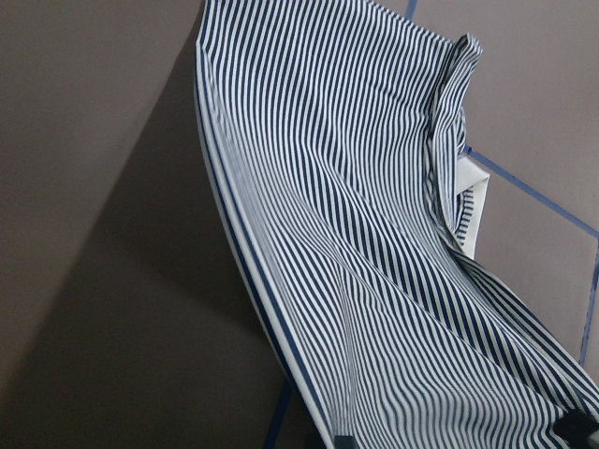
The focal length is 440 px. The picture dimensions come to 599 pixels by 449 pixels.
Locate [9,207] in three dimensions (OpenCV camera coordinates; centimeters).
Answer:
(-18.7, -1.3, 28.0)

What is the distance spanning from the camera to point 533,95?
1.763 ft

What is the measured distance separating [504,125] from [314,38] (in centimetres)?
26.0

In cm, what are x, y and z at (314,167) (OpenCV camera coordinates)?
(1.3, -5.0, 36.7)

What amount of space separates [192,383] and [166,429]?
0.035 m

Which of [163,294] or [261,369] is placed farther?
[261,369]

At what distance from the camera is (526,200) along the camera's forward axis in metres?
0.511

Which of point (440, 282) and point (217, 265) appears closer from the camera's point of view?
point (217, 265)

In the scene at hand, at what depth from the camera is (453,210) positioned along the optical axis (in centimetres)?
43.9

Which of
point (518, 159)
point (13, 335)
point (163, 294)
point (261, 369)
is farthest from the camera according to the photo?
point (518, 159)

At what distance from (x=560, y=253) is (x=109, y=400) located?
51.2 centimetres

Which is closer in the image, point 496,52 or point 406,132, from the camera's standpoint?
point 406,132

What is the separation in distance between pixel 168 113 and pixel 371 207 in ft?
0.602

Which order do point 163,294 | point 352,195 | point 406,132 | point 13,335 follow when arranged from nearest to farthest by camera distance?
point 13,335 < point 163,294 < point 352,195 < point 406,132

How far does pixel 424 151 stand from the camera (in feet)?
1.422

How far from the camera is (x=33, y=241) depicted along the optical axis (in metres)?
0.284

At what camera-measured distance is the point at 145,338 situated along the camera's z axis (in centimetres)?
30.8

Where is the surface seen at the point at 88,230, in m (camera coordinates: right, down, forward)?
(-0.146, 0.002, 0.300)

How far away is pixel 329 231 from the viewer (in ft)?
1.175

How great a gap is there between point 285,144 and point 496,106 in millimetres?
287

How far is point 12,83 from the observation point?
287mm

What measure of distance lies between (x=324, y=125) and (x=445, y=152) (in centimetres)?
14.1

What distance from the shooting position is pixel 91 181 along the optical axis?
0.303m
